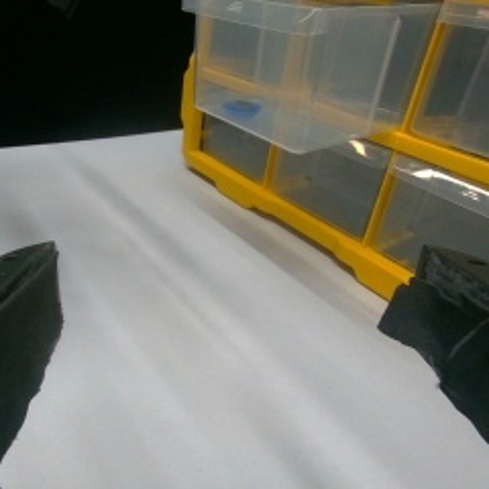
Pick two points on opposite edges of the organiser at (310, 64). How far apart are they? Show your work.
Actual size ≈ 15.2 cm
Edges: (196, 76), (414, 76)
Size in the image = 414 - 196 = 218 px
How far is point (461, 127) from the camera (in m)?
0.28
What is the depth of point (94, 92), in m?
0.90
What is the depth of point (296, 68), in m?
0.25
